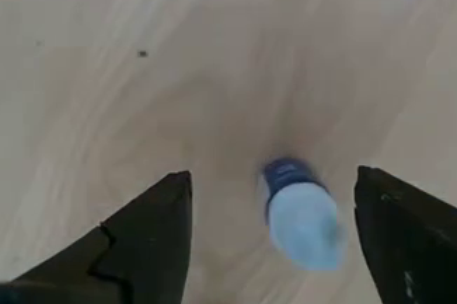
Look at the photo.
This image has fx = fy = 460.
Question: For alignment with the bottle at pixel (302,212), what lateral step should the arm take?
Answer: Right 10 millimeters.

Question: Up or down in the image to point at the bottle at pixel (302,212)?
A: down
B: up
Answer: A

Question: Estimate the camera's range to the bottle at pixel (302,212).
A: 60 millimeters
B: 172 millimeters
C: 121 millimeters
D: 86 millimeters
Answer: C

